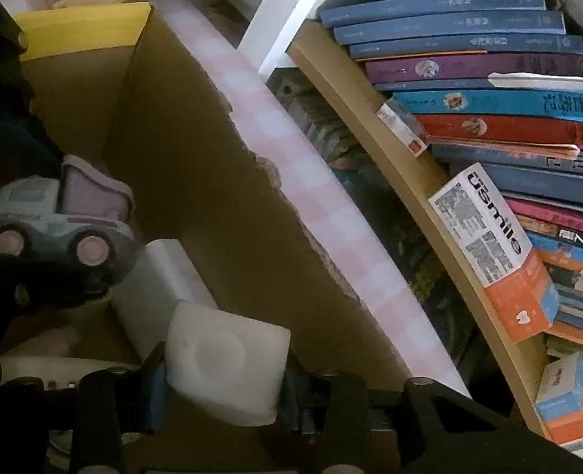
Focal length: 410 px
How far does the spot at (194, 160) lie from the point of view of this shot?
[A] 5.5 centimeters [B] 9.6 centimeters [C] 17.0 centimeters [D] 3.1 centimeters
C
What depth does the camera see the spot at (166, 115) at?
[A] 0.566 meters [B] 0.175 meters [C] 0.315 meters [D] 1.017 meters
B
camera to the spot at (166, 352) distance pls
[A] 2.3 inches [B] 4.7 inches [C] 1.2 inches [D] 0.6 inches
B
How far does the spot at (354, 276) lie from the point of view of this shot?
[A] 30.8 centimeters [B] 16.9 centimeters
A
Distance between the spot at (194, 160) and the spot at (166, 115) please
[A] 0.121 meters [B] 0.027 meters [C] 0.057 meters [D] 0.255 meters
B
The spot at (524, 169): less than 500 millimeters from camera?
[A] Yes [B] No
A
